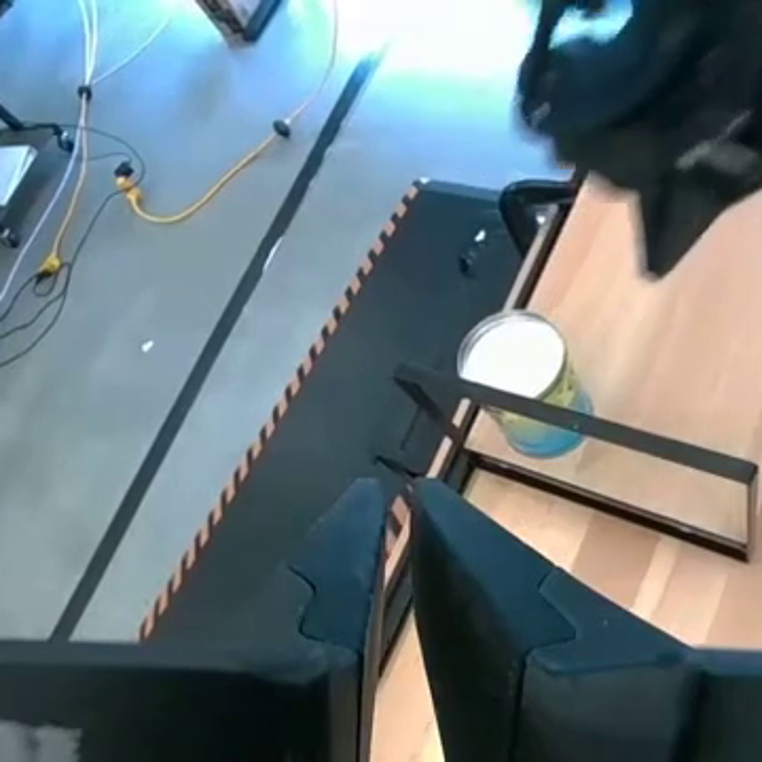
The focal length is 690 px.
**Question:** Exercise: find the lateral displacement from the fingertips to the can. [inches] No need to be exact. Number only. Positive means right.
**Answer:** 4

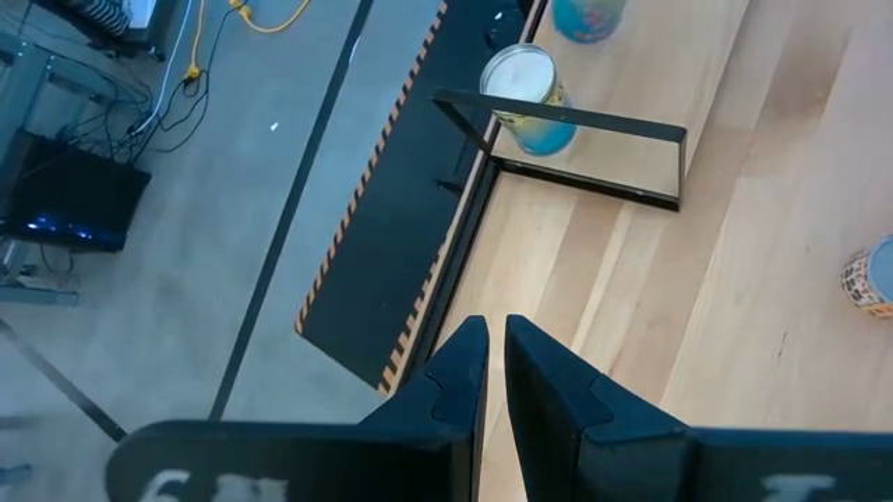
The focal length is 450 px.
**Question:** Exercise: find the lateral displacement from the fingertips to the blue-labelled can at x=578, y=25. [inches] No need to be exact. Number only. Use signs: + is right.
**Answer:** 4

